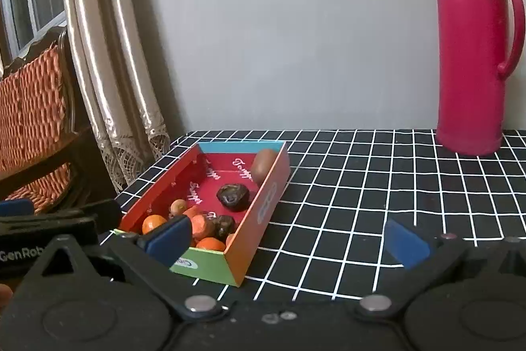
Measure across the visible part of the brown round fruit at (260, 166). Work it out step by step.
True span: about 5.6 cm
Opposite edges: (253, 181), (270, 148)
Apparent span = sqrt((270 - 253)^2 + (181 - 148)^2) = 37 px
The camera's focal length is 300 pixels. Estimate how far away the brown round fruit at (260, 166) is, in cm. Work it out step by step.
Distance = focal length * true span / apparent span = 300 * 5.6 / 37 = 45.4 cm
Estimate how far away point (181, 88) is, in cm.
75.4
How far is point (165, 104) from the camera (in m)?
0.79
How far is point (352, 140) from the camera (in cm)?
57.1
